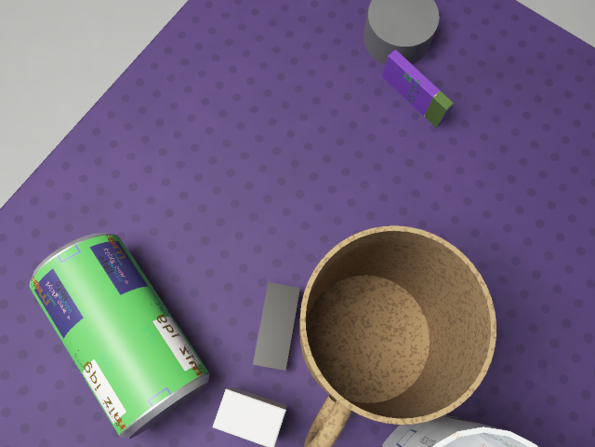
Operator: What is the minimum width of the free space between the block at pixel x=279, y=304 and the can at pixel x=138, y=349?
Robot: 31mm
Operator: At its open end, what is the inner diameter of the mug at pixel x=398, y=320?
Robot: 93mm
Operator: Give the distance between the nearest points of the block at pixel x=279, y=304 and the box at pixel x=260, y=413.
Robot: 19mm
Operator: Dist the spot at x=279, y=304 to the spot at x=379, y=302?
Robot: 74mm
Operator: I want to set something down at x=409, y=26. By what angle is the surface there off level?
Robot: 0°
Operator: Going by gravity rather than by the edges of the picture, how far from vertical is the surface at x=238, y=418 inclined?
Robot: 90°
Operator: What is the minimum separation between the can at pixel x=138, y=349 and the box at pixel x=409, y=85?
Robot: 239mm
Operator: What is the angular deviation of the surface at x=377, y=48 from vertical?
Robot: 0°
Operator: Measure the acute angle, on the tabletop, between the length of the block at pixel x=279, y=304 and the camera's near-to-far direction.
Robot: 9°
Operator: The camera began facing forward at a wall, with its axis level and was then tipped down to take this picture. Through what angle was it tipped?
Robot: 75°
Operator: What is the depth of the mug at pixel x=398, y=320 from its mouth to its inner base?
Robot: 130mm
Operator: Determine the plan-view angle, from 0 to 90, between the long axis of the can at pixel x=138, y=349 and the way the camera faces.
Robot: 37°
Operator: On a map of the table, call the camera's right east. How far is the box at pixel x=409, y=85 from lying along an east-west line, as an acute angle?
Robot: 47°
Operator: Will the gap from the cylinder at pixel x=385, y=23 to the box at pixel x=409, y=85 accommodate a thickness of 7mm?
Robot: nope
